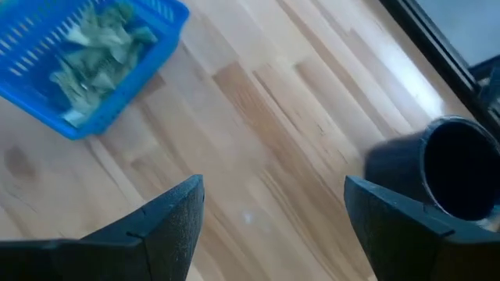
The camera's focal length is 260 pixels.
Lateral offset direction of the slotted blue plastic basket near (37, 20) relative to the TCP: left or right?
left

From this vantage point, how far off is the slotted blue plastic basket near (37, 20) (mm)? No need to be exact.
223 mm

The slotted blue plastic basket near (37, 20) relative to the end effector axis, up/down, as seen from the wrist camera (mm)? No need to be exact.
78 mm up

